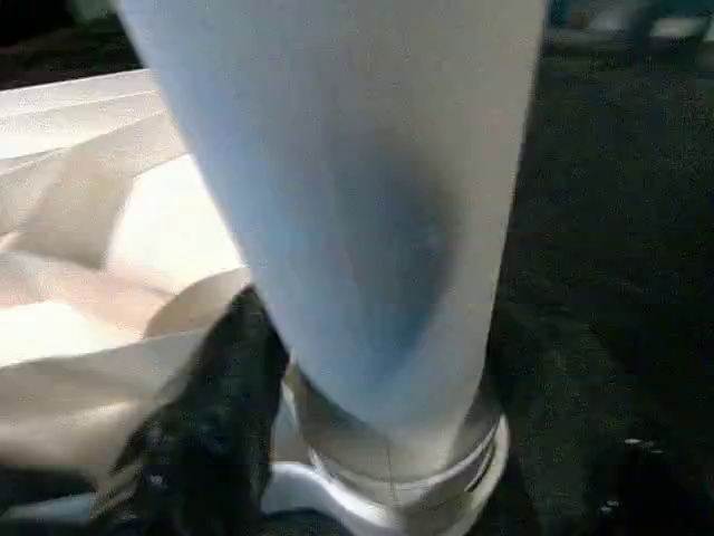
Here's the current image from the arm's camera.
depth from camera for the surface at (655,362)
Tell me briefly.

Approximately 15.8 cm.

